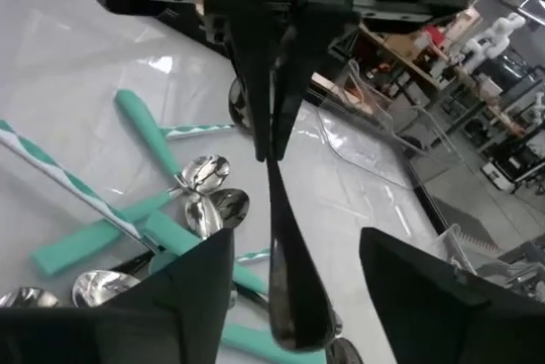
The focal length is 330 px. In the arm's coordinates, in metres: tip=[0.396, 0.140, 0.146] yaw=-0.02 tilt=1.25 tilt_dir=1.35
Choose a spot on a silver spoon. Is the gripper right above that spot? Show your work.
Silver spoon: pixel (28, 297)
Spot straight below the gripper: below the image
Offset right in the image ~ -0.079 m
Offset up in the image ~ 0.015 m
Image right, in the arm's axes = (cos(yaw), sin(yaw)) = (cos(-0.02), sin(-0.02)) = (1.000, -0.020)
Image up, in the arm's axes = (-sin(yaw), cos(yaw)) = (0.020, 1.000)
Move = offset right * image right + offset up * image up = -0.079 * (1.000, -0.020) + 0.015 * (0.020, 1.000) = (-0.079, 0.017) m
Goal = tip + move = (0.396, 0.140) + (-0.079, 0.017) = (0.317, 0.157) m
Distance to move = sqrt((-0.079)**2 + 0.017**2) = 0.081 m
Lined up (within 0.02 m)? 0.081 >= 0.02, so no
